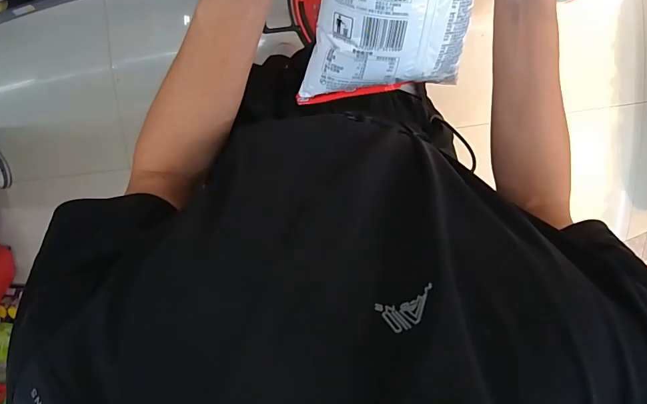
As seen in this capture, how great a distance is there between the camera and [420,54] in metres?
0.31

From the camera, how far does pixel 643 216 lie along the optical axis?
1732 mm

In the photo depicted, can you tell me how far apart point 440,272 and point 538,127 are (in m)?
0.22

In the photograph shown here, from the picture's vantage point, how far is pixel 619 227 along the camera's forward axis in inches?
70.45

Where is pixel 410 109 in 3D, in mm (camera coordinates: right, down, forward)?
(108, -112, 488)

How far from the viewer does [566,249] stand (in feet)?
0.80

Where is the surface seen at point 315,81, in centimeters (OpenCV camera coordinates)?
(-0.7, -10.5, 34.8)

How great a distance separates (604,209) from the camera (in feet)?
5.88

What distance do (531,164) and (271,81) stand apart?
33.7 centimetres

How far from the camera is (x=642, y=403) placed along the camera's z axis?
157 millimetres

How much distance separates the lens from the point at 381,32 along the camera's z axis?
293mm

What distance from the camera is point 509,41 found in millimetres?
318

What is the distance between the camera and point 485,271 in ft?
0.72

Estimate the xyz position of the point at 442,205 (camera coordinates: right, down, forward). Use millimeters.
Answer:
(81, 4, 273)
